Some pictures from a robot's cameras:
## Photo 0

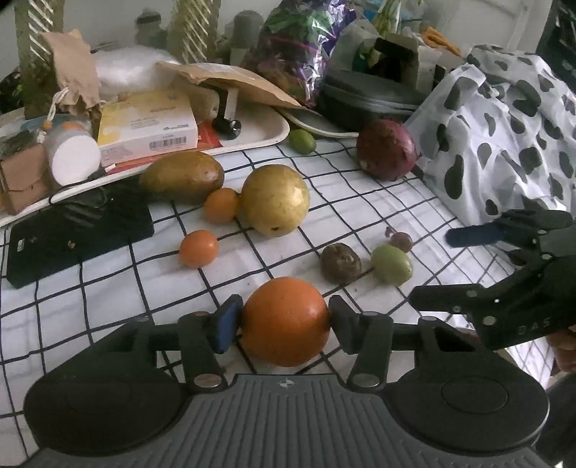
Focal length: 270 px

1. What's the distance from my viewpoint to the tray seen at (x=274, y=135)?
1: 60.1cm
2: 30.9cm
2: 30.9cm
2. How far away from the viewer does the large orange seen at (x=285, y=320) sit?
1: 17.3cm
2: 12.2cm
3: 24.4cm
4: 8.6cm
2: 12.2cm
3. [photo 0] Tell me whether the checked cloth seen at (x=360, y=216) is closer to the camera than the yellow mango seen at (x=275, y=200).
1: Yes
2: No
2: No
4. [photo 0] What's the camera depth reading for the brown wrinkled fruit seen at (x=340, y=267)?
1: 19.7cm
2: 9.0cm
1: 19.7cm
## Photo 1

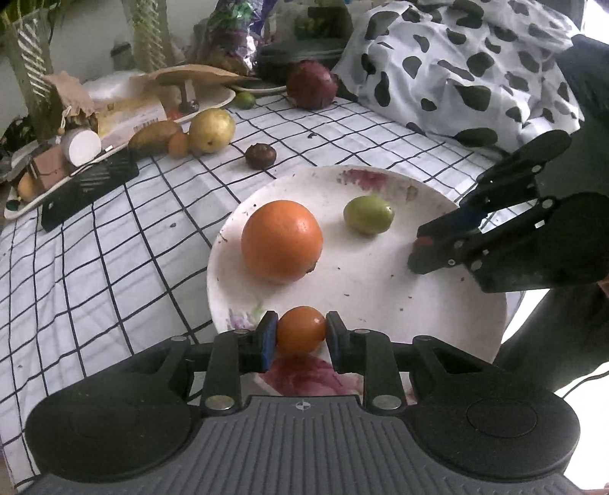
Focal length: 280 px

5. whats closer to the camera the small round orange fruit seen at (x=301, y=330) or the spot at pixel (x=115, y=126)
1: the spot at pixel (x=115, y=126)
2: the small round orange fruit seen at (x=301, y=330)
2: the small round orange fruit seen at (x=301, y=330)
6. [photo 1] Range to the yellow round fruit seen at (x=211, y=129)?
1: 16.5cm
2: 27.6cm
2: 27.6cm
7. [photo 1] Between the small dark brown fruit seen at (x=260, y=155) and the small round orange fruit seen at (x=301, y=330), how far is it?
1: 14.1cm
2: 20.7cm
2: 20.7cm
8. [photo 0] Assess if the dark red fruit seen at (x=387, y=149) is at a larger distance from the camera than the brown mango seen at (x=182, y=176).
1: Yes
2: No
1: Yes
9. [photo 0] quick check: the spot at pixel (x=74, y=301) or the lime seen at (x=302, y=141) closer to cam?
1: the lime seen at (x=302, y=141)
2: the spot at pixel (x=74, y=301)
2: the spot at pixel (x=74, y=301)
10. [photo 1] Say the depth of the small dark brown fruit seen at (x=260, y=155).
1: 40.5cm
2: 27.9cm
2: 27.9cm
